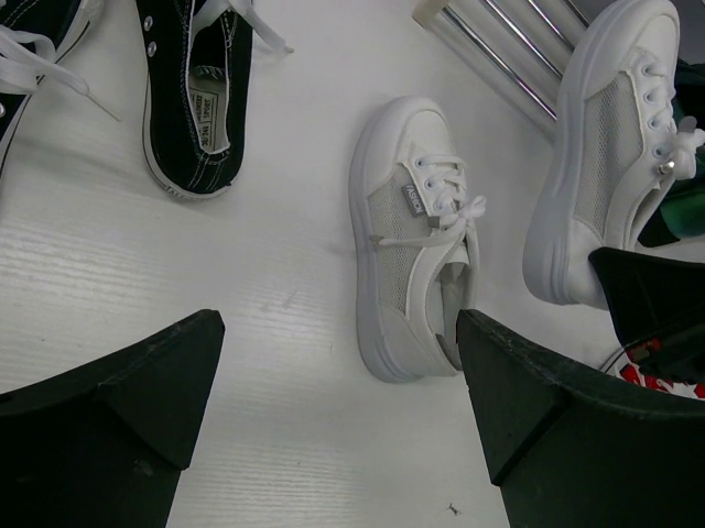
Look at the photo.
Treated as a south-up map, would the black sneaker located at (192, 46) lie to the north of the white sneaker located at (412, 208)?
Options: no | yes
no
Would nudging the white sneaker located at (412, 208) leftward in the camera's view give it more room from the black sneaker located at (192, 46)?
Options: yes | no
no
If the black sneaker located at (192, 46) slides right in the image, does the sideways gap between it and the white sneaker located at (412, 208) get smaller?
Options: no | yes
yes
